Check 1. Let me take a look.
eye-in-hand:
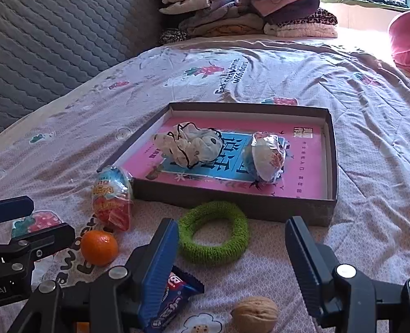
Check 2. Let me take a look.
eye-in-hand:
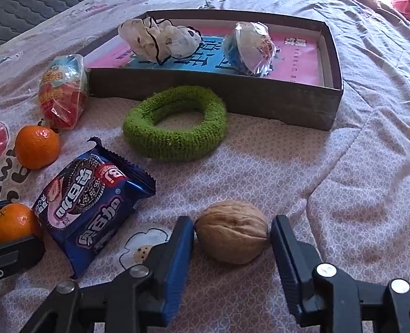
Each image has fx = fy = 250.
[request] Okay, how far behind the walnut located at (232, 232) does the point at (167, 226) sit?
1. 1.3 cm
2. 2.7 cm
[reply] 2.
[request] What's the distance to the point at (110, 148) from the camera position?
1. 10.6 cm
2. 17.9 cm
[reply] 2.
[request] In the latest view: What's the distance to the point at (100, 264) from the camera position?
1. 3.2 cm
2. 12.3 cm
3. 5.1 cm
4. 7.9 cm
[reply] 2.
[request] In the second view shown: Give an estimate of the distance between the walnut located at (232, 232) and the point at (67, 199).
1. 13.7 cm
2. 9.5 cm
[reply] 2.
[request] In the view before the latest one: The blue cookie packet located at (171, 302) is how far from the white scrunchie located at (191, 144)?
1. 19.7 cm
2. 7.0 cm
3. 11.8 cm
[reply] 1.
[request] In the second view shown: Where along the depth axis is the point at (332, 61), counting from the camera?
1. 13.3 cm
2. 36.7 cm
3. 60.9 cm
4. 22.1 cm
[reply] 4.
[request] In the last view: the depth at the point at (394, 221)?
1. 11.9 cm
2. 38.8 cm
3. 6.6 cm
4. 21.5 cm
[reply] 1.
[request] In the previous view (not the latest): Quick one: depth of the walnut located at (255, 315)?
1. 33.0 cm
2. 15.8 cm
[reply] 2.
